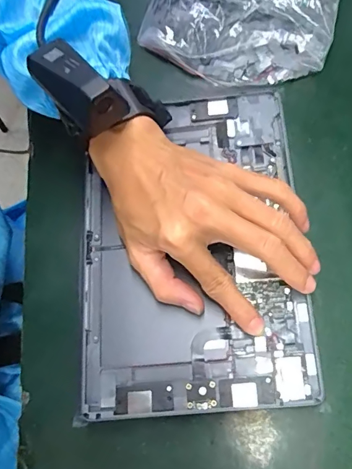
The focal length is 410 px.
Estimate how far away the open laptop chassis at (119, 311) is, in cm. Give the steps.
Edges: (210, 96), (208, 413)
True size ≈ 24.7 cm
Size in pixels = sqrt((210 - 208)^2 + (413 - 96)^2) = 317 px
Depth = focal length * true size / size in pixels = 410 * 24.7 / 317 = 31.9 cm
